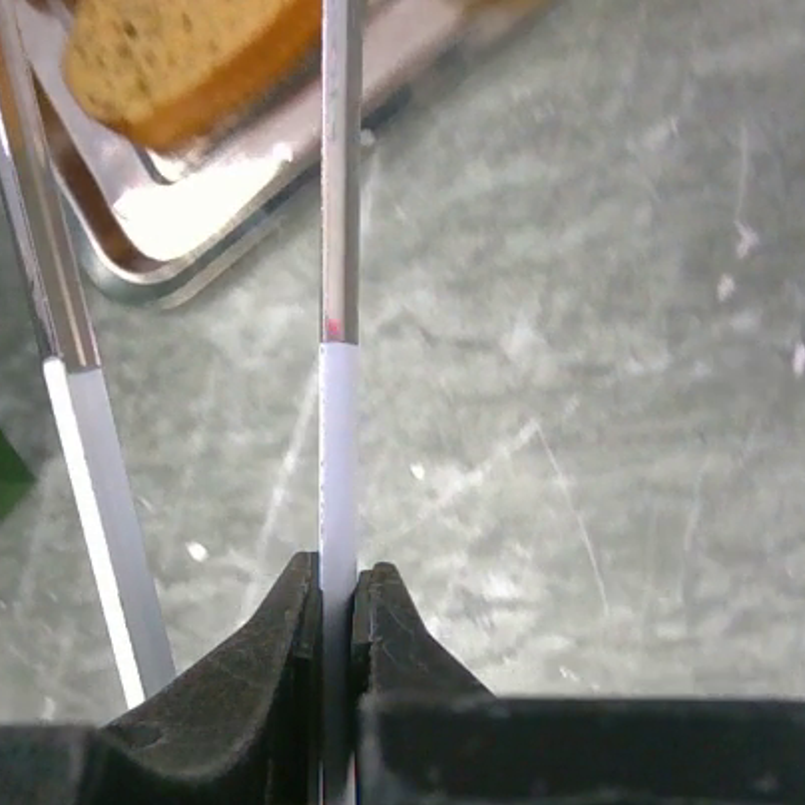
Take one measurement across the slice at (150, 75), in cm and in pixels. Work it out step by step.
Actual size ≈ 8.5 cm
Edge pixels: (64, 75), (287, 75)
Apparent size = 287 - 64 = 223 px
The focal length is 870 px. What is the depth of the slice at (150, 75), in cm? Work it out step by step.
Depth = focal length · actual size / apparent size = 870 · 8.5 / 223 = 33.2 cm
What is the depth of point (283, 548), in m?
0.332
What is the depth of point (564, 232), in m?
0.289
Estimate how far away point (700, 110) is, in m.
0.273
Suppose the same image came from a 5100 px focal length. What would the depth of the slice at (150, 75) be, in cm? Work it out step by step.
Depth = focal length · actual size / apparent size = 5100 · 8.5 / 223 = 194.4 cm
